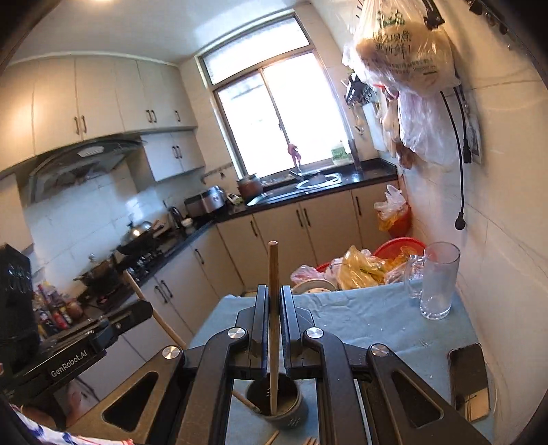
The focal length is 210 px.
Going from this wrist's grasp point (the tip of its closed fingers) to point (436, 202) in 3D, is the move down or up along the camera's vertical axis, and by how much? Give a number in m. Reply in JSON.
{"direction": "up", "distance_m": 0.168}

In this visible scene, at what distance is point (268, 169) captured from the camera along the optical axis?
2046mm

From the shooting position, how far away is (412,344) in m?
0.30

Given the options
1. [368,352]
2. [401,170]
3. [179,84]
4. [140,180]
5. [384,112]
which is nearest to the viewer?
[368,352]

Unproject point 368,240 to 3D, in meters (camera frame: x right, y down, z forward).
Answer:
(0.696, 0.032, 1.387)

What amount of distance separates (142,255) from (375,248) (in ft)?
5.43

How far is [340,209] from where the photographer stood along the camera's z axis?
1.35 meters

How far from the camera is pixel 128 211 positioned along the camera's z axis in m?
1.47

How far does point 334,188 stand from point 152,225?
4.083 feet

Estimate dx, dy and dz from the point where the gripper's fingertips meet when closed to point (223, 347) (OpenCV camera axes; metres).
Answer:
(-0.018, 0.005, -0.060)

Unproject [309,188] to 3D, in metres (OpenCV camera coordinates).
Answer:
(0.285, -0.351, 1.489)

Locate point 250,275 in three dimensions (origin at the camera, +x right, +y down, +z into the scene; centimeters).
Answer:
(-17.7, 34.6, 185.5)

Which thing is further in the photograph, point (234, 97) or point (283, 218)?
point (234, 97)

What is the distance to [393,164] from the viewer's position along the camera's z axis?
115.9cm

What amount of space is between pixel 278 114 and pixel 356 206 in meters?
1.15

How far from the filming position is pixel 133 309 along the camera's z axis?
139mm

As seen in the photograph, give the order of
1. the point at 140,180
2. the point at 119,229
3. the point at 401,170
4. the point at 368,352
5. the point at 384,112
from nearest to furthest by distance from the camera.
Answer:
the point at 368,352 < the point at 384,112 < the point at 401,170 < the point at 119,229 < the point at 140,180

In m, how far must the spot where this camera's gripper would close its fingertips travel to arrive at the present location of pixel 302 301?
0.45

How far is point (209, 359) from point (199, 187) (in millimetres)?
2376

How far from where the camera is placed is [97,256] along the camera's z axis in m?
1.13

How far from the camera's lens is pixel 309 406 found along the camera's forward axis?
0.894 ft

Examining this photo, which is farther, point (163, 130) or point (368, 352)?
point (163, 130)

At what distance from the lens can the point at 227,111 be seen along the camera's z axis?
1.88 m

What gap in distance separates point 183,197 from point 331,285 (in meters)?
1.86

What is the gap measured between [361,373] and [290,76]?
215.6 cm

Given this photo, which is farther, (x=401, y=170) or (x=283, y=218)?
(x=283, y=218)

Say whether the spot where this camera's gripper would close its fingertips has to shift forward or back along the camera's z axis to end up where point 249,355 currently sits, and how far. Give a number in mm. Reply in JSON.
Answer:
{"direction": "back", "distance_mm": 60}
